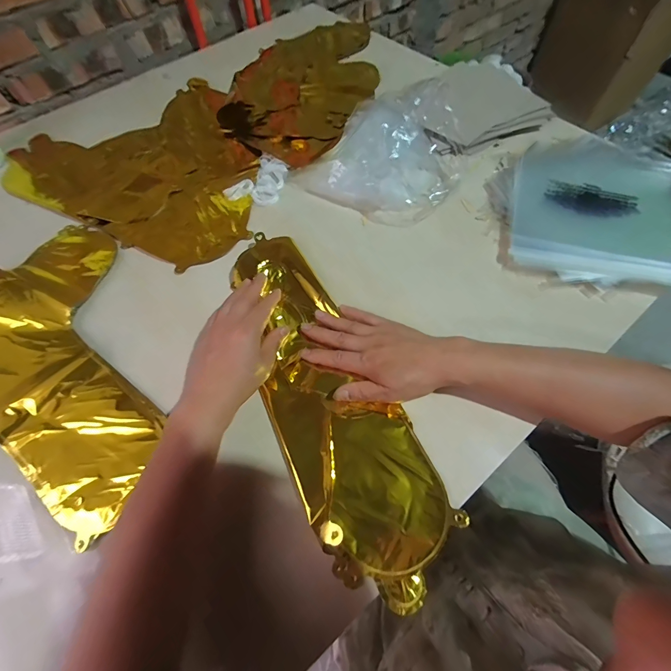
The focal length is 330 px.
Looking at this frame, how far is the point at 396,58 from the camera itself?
697 mm

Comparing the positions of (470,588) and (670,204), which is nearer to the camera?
(470,588)

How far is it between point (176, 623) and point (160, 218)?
1.659ft

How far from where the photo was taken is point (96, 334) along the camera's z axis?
1.357 ft

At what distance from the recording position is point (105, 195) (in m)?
0.532

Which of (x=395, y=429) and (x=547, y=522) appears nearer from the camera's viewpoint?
(x=395, y=429)

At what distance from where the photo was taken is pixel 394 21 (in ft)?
3.670

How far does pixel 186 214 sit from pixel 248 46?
0.541 metres

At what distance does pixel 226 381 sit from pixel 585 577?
1.124 feet

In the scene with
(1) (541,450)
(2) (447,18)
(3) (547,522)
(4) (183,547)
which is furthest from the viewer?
(2) (447,18)

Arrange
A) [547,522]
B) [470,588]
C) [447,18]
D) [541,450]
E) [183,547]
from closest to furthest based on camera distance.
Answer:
[183,547], [470,588], [547,522], [541,450], [447,18]

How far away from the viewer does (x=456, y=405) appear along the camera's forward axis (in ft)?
1.184

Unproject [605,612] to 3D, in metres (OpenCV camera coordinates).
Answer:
(0.187, 0.192, 0.230)

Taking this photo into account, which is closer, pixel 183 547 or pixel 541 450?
pixel 183 547

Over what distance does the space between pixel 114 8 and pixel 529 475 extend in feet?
3.977

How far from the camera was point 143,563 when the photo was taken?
0.870ft

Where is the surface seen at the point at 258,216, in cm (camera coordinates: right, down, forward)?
(-11.7, -18.0, 50.0)

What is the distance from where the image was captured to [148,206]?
52.8cm

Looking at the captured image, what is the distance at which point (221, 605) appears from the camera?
28.4cm

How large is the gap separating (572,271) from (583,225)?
0.085 m

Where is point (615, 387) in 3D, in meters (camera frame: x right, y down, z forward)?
(0.256, 0.048, 0.303)

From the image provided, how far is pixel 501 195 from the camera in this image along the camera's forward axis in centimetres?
48.7

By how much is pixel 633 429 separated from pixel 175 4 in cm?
111.9
